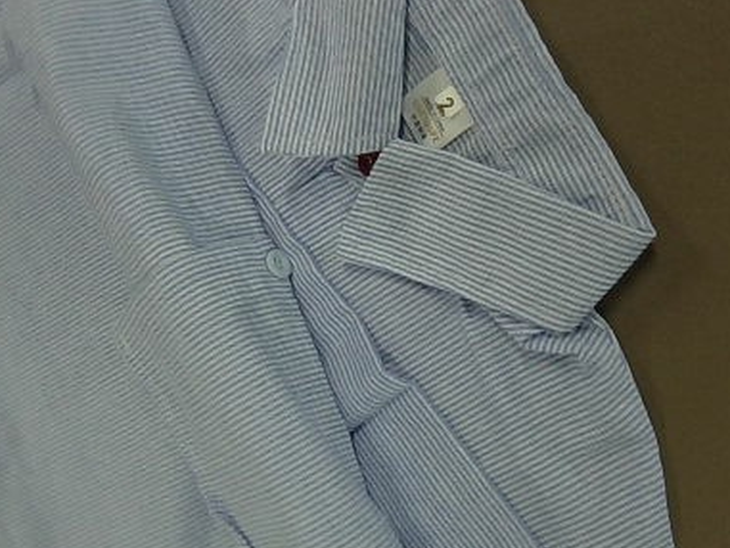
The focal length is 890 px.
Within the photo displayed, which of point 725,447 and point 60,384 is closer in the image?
point 725,447

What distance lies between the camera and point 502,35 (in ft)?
1.036

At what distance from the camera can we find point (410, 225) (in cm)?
33.6

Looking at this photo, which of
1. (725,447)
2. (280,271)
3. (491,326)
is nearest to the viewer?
(725,447)

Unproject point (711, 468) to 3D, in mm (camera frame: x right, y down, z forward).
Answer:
(122, 69, 305)

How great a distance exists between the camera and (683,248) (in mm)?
302

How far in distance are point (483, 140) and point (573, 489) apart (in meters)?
0.131

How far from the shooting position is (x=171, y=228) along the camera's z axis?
35.3cm

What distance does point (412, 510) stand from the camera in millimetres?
346

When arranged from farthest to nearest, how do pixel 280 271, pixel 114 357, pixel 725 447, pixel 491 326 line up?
pixel 114 357 → pixel 280 271 → pixel 491 326 → pixel 725 447

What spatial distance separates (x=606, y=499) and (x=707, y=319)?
74mm

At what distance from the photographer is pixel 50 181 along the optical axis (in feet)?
1.398

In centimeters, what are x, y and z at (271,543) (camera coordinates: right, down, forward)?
(-3.6, 10.4, 33.9)

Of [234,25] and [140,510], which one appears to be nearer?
[234,25]

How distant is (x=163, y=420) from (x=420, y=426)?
0.424 feet

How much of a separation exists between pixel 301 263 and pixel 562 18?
0.137 meters

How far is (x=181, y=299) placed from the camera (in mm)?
343

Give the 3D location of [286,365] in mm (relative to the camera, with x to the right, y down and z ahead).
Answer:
(-30, 35, 345)

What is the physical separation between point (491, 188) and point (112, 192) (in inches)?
5.97

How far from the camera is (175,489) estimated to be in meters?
0.405

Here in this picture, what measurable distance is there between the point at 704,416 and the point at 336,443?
13.6cm

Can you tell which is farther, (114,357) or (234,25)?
(114,357)

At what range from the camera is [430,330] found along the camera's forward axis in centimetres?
34.2
